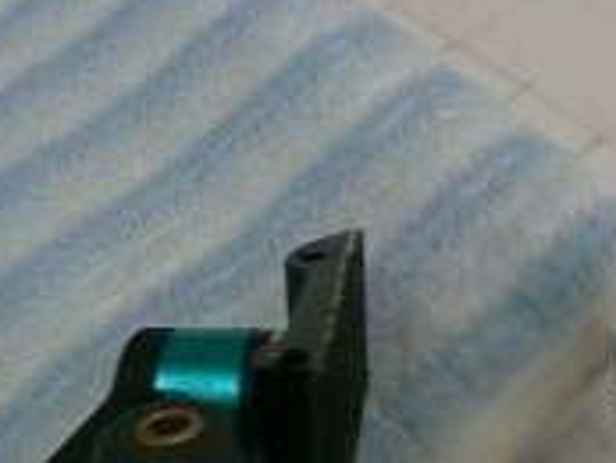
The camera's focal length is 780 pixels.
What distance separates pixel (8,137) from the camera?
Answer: 15.9 centimeters
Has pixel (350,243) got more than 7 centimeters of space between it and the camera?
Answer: yes
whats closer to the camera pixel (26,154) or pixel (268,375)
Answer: pixel (268,375)
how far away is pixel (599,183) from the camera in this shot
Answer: 13.2 centimeters
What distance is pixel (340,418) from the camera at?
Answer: 7.7 centimeters
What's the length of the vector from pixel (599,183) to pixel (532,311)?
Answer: 4.6 centimeters
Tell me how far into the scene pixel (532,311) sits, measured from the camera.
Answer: 9.7 centimeters
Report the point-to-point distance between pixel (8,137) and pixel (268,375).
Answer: 10.8 centimeters
